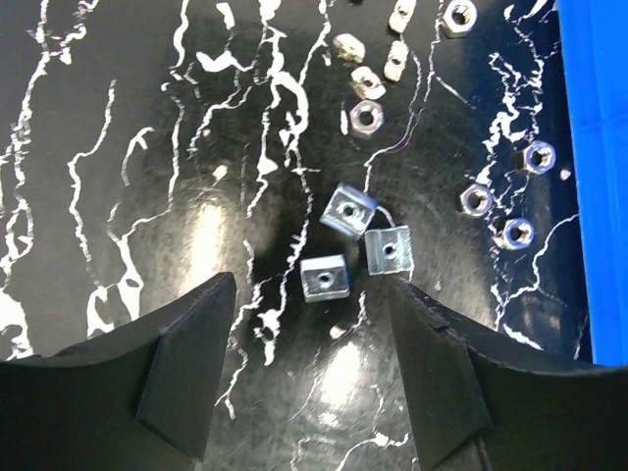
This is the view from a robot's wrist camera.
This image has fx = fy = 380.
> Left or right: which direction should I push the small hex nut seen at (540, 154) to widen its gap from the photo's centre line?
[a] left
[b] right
[b]
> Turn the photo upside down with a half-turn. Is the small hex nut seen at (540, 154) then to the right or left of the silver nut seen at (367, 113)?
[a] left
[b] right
[a]
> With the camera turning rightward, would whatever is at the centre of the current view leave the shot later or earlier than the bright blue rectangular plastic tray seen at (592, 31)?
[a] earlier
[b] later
[a]
